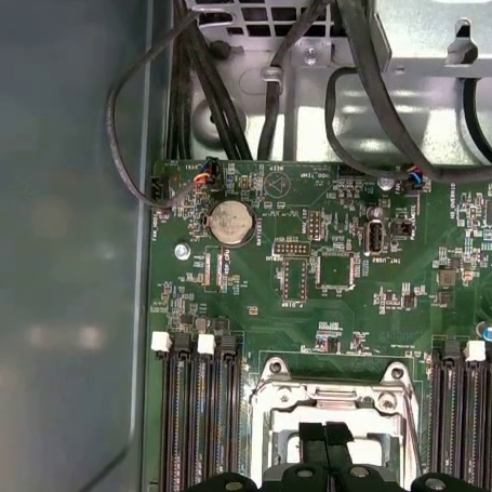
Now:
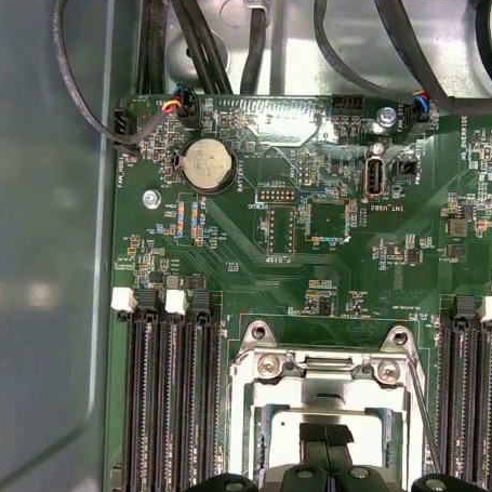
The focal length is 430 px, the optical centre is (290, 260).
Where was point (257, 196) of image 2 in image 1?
[274, 249]
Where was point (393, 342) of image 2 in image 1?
[391, 376]
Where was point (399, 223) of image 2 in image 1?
[396, 273]
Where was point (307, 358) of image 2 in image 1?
[317, 390]
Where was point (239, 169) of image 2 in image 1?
[258, 225]
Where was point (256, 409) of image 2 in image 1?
[274, 434]
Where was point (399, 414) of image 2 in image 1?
[396, 438]
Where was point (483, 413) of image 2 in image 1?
[469, 437]
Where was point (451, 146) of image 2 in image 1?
[441, 207]
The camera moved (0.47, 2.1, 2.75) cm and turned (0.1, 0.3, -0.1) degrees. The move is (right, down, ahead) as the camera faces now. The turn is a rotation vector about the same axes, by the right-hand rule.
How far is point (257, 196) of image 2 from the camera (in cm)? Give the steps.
Match in image 1: (274, 249)
Lens distortion: small
With the camera's turn undone = (274, 249) rotated by (-0.1, -0.3, 0.1) degrees = (272, 250)
Shift in y = 250 - 196 = 54 px
Pixels from centre = 250 - 260 = -10 px
Depth = (focal length · move down - pixels from centre · move ahead) / shift = (430 · 2.1 - (-10) · 2.75) / 54 = (903 - (-27.5)) / 54 = 930.5 / 54 = 17.2 cm
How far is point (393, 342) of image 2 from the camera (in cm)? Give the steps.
Match in image 1: (391, 376)
Lens distortion: small
With the camera's turn undone = (391, 376) rotated by (-0.1, -0.3, 0.1) degrees = (388, 377)
Shift in y = 377 - 342 = 35 px
Pixels from centre = 377 - 260 = 117 px
Depth = (focal length · move down - pixels from centre · move ahead) / shift = (430 · 2.1 - 117 · 2.75) / 35 = (903 - 321.75) / 35 = 581.25 / 35 = 16.6 cm
